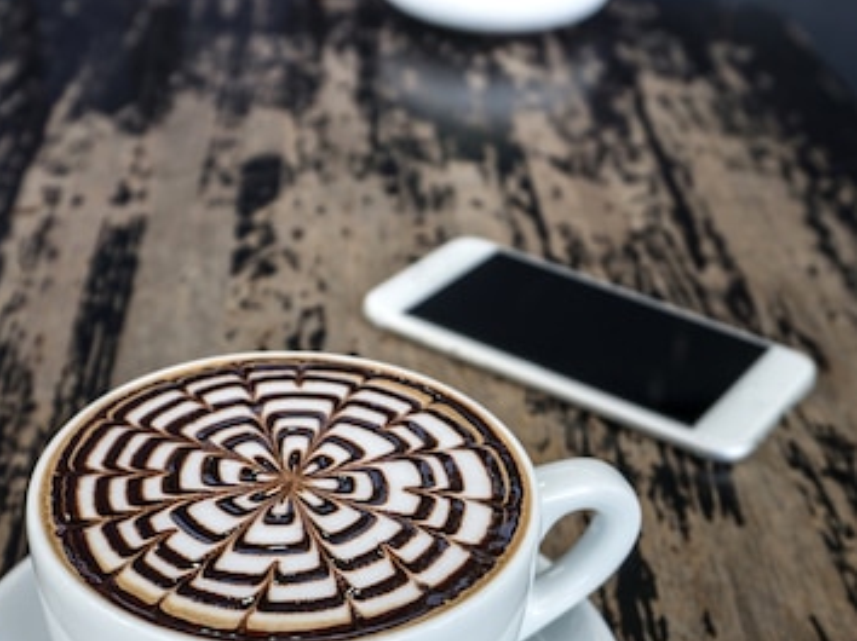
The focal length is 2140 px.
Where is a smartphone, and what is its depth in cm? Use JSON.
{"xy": [596, 344], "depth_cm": 65.0}
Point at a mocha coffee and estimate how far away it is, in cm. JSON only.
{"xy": [284, 499], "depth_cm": 45.6}
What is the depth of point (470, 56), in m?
0.913
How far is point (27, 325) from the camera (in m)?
0.664
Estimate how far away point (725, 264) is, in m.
0.719
